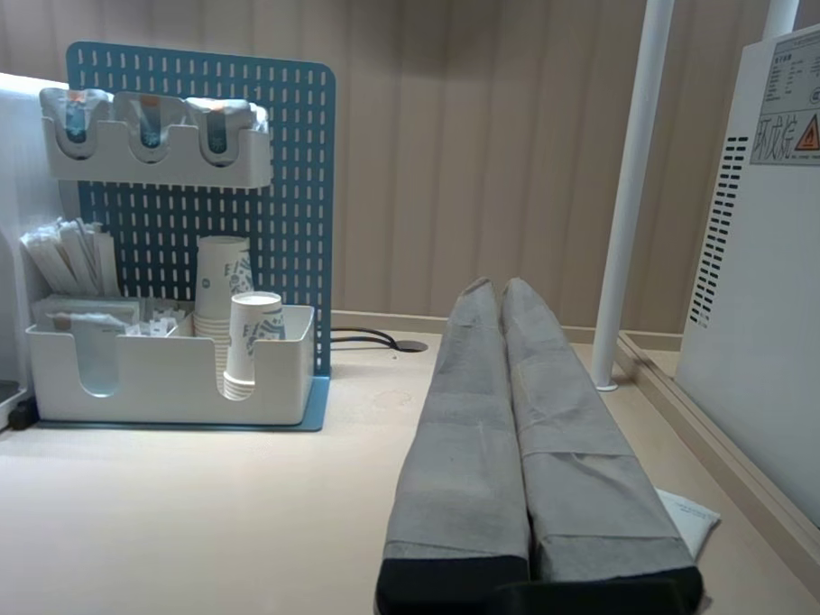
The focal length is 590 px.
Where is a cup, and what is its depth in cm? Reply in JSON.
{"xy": [256, 305], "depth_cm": 62.0}
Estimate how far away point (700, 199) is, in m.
0.99
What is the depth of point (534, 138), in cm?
95.0
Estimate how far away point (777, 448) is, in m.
0.59
